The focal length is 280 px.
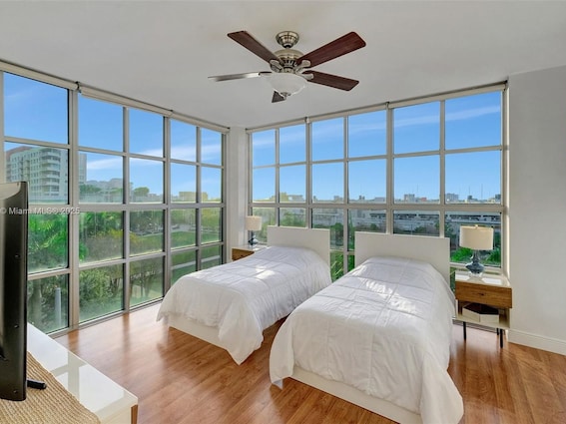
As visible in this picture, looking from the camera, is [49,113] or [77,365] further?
[49,113]

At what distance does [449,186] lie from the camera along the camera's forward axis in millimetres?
3756

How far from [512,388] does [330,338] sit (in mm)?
1578

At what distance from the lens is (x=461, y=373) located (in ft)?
8.41

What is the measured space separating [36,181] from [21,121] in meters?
0.63

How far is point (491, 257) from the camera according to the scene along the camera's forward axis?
357 cm

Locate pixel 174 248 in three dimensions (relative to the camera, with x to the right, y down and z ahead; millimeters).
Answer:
(-1706, 577, 4373)

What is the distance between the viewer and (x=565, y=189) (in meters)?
2.92

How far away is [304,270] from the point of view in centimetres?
367

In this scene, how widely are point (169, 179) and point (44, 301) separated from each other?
213 cm

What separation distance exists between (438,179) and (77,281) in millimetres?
4649

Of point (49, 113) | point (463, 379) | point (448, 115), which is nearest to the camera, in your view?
point (463, 379)

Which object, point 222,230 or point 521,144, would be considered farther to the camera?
point 222,230

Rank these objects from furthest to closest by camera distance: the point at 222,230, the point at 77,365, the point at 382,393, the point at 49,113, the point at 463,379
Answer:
the point at 222,230 → the point at 49,113 → the point at 463,379 → the point at 382,393 → the point at 77,365

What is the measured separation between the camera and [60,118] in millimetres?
3158

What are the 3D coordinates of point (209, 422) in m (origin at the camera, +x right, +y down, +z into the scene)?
(-0.51, 1.45, 1.94)

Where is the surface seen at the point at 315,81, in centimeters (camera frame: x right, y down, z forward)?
(27, -110, 241)

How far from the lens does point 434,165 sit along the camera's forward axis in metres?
3.85

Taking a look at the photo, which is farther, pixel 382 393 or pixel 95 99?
pixel 95 99

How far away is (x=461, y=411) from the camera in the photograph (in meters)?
1.80

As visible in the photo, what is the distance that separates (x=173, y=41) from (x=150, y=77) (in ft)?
2.77

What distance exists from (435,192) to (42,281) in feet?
15.8

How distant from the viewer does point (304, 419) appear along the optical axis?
1986 mm
